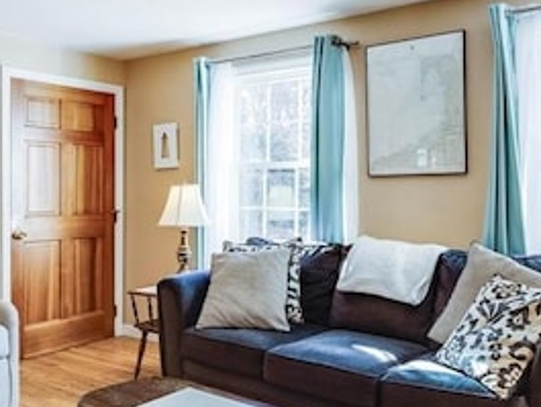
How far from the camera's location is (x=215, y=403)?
7.00 ft

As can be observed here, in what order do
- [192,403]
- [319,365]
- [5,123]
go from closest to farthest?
[192,403] < [319,365] < [5,123]

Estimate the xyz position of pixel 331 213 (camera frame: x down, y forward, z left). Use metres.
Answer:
(0.06, 3.63, -0.36)

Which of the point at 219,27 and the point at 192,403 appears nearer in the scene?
the point at 192,403

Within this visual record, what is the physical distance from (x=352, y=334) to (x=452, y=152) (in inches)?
45.0

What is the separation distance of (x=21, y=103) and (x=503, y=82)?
307 centimetres

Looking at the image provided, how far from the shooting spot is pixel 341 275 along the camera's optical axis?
3.22 metres

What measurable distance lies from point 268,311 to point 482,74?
5.56ft

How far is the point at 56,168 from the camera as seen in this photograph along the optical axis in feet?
14.1

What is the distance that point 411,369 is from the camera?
7.88 feet

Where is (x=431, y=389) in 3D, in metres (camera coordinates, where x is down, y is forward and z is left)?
(0.70, 2.27, -0.60)

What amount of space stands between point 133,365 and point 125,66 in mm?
2362

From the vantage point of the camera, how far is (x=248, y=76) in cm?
419

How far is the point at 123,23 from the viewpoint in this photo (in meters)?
3.75

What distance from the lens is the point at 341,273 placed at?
3.23 m

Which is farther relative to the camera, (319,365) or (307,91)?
(307,91)

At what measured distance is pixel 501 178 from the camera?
3.06m

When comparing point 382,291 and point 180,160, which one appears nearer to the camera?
point 382,291

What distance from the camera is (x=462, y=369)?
2.34m

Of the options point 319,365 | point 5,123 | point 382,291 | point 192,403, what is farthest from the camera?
point 5,123

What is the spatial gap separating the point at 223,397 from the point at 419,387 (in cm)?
75

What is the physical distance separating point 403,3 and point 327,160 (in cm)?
100

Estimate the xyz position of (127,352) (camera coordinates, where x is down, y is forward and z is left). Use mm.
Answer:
(1080, 4272, 1043)
